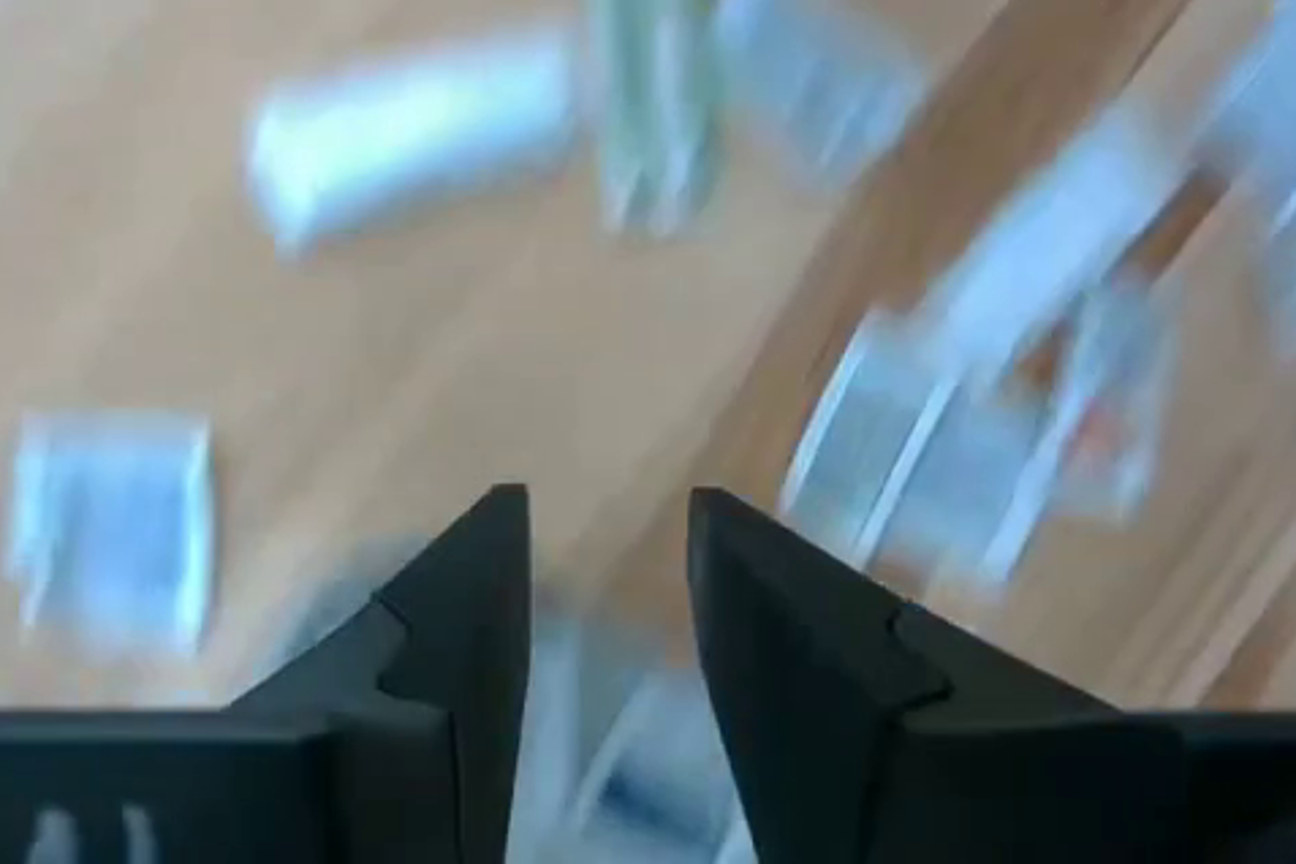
Which side of the frame, left or right, is free of the small printed packet at (110, 563)?

right

Suppose the frame were flipped horizontally; would the small printed packet at (110, 563) then be leftward of the long white wrapper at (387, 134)?

no

If the items were listed from top to bottom as they appear in the image, would the small printed packet at (110, 563) come after the long white wrapper?

yes

